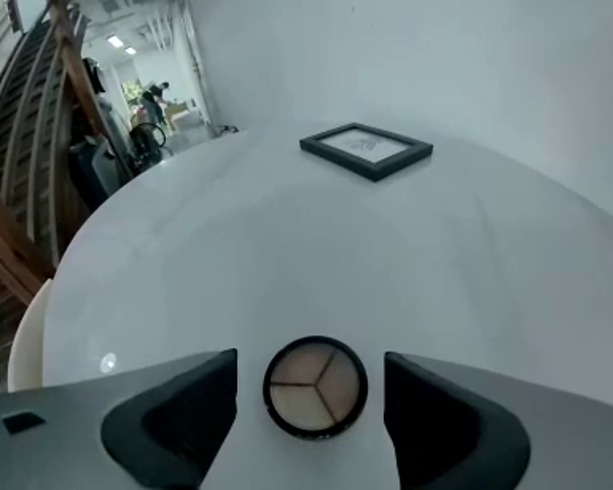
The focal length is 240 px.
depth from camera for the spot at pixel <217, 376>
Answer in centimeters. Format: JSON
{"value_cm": 8.7}
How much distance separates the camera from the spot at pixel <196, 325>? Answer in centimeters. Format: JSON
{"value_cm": 15.1}
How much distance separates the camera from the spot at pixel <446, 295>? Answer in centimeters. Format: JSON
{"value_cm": 14.3}
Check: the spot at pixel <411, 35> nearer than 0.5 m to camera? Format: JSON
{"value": true}
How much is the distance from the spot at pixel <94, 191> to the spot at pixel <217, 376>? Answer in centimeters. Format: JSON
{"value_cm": 229.3}
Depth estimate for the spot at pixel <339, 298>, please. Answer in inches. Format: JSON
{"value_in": 6.1}
